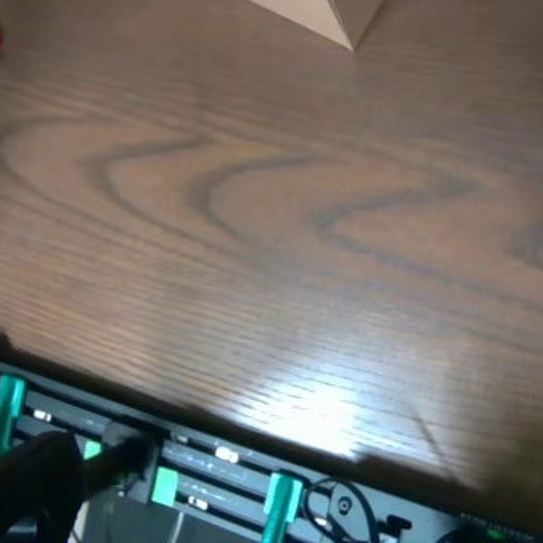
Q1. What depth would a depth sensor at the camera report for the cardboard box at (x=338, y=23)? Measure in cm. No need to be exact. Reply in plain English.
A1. About 35cm.

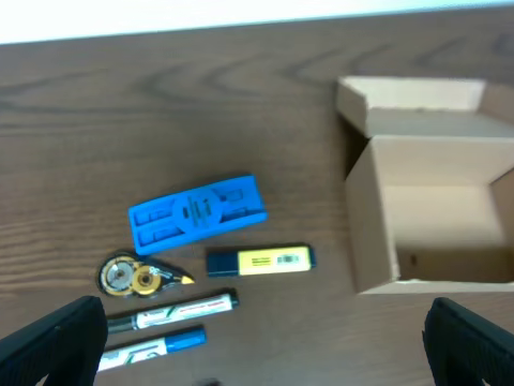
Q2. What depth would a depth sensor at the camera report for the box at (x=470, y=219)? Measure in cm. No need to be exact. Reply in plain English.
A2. About 42cm.

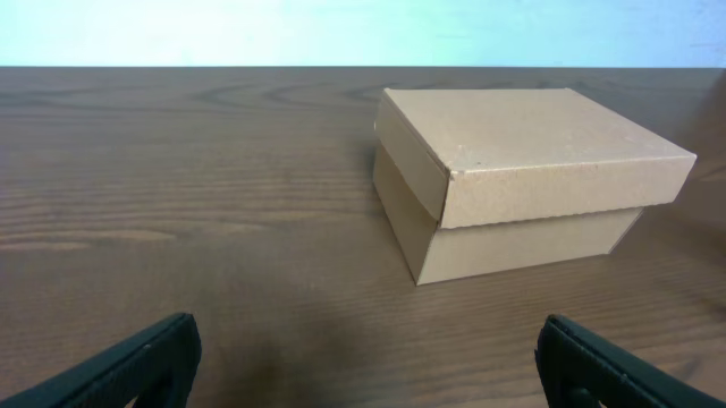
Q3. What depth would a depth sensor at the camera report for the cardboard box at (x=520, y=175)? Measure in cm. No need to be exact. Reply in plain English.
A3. About 23cm.

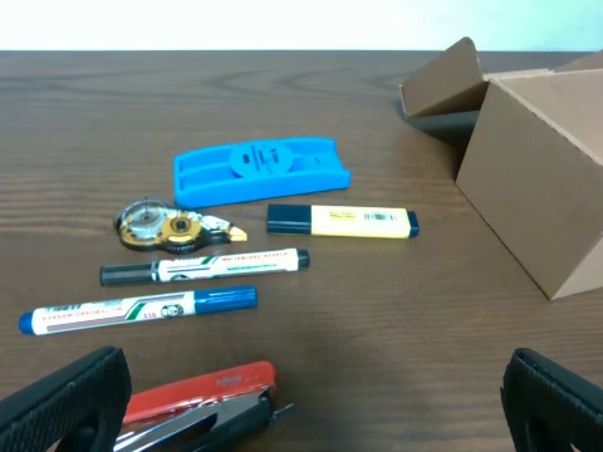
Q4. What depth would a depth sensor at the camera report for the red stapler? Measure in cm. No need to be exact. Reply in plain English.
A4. About 20cm.

